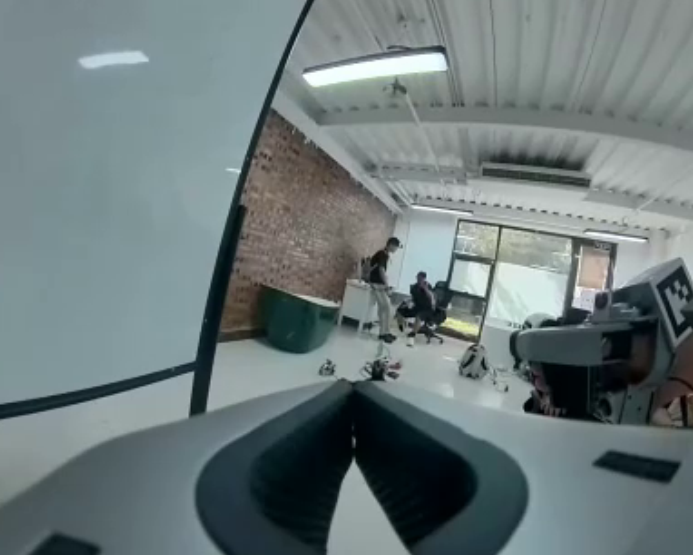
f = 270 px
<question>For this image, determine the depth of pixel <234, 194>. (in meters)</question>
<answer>0.479 meters.</answer>
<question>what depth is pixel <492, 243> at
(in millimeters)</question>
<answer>4983 millimeters.</answer>
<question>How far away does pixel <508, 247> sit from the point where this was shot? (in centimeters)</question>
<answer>493.0 centimeters.</answer>
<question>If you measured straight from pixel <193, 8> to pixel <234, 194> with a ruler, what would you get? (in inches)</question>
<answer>12.6 inches.</answer>
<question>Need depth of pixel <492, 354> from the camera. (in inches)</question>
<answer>192.2 inches.</answer>
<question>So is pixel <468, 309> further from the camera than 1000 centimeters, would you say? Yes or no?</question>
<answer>No.</answer>
